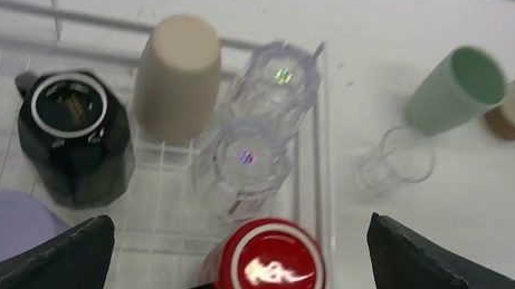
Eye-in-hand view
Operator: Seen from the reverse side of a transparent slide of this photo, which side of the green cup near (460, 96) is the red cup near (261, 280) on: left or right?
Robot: right
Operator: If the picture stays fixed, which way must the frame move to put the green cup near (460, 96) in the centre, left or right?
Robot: right
